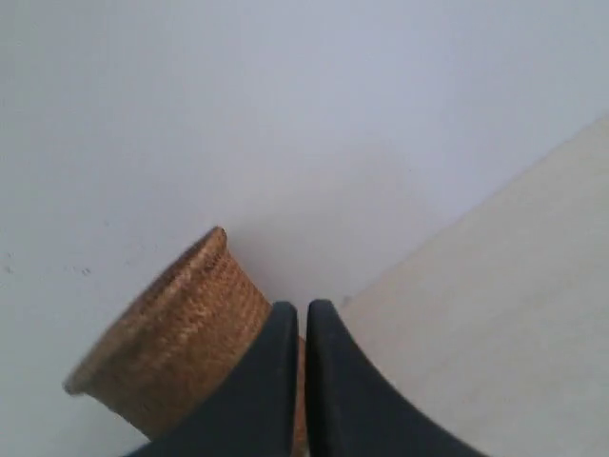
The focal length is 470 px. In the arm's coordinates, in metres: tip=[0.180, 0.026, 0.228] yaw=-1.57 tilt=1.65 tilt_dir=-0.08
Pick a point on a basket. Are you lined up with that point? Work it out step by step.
Basket: pixel (172, 333)
Going straight down, the gripper lands: below the image
Error right in the image: about -0.230 m
Error up in the image: about 0.347 m
Image right, in the arm's axes = (cos(yaw), sin(yaw)) = (cos(-1.57), sin(-1.57)) = (0.001, -1.000)
Image up, in the arm's axes = (-sin(yaw), cos(yaw)) = (1.000, 0.001)
Move = error right * image right + error up * image up = -0.230 * (0.001, -1.000) + 0.347 * (1.000, 0.001) = (0.347, 0.230) m
New position = tip + move = (0.180, 0.026) + (0.347, 0.230) = (0.527, 0.256) m
Distance to move = sqrt(0.347^2 + 0.230^2) = 0.416 m
Lined up (within 0.02 m)? 0.416 >= 0.02, so no
